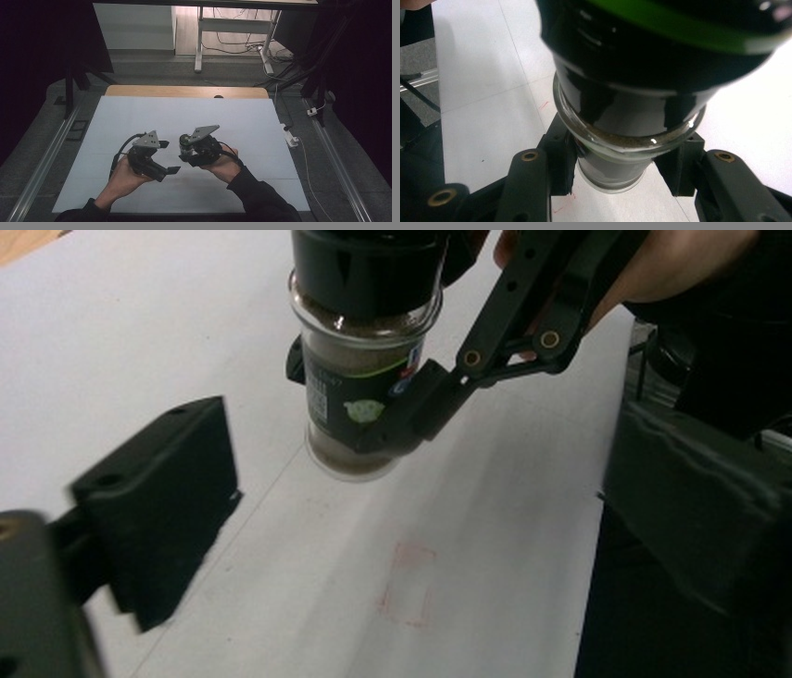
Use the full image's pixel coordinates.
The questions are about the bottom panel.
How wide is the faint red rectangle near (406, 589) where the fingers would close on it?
Maybe 0.023 meters.
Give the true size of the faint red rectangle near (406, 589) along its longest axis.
I'd put the faint red rectangle near (406, 589) at 0.046 meters.
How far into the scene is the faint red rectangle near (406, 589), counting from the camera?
Maybe 0.228 meters.
